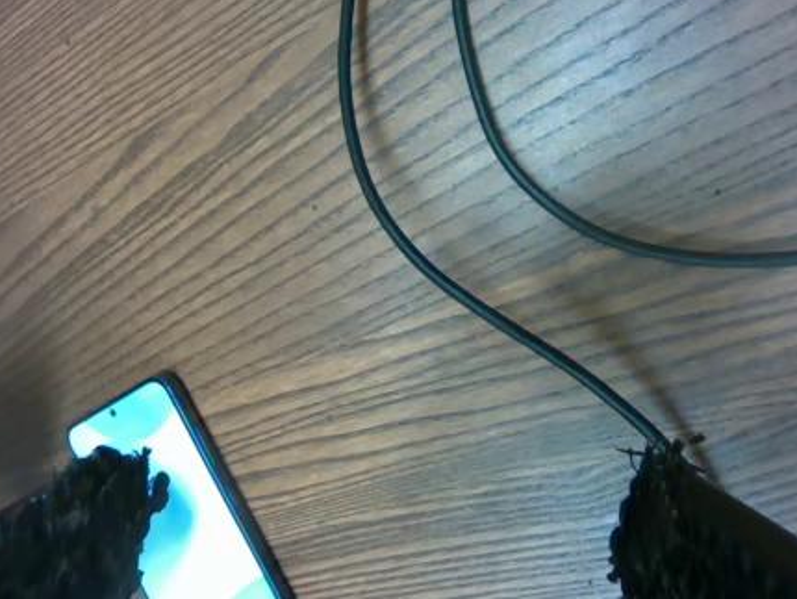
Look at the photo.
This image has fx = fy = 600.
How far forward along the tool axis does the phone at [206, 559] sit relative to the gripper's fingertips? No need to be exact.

12 cm

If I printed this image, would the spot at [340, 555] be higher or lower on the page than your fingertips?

lower

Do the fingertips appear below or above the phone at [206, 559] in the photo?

above

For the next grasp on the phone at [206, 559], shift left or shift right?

left

